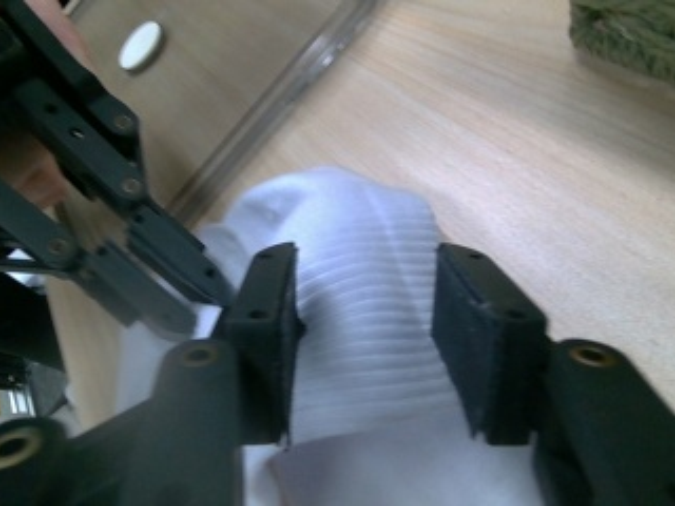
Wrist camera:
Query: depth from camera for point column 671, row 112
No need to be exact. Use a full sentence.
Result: The distance between the camera and point column 671, row 112 comes out to 12 cm.
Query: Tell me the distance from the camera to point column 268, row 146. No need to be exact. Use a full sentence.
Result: The image puts point column 268, row 146 at a depth of 20 cm.
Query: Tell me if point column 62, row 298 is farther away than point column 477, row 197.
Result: yes
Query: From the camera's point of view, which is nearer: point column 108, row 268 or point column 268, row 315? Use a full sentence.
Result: Of point column 108, row 268 and point column 268, row 315, the shallower in depth is point column 268, row 315.
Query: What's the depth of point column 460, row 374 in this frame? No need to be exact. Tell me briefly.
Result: Point column 460, row 374 is at a depth of 8 cm.
